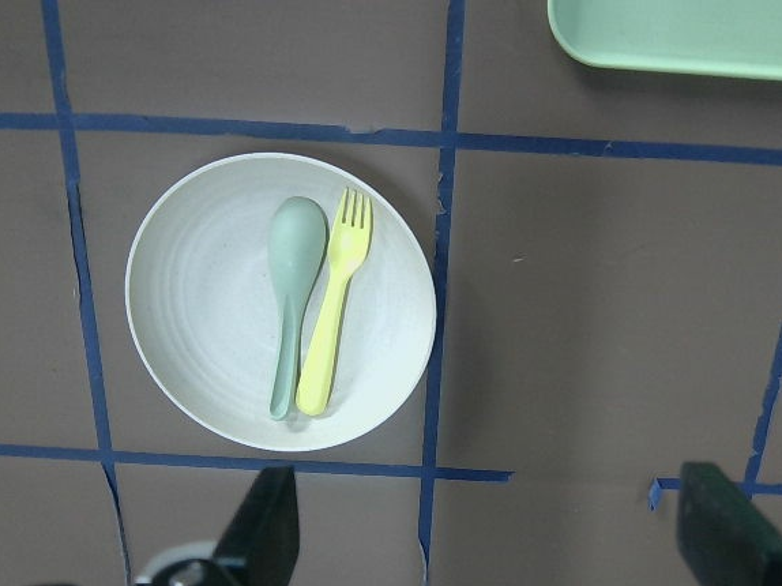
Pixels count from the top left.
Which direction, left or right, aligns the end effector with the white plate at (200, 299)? left
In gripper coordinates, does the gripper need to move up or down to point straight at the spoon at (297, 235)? up
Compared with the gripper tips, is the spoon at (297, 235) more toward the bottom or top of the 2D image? top
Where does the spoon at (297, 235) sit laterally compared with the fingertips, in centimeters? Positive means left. 10.6
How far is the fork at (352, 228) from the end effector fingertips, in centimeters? 27.4
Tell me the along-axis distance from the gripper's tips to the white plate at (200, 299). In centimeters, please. 26.8
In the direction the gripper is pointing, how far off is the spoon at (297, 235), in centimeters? 25.1
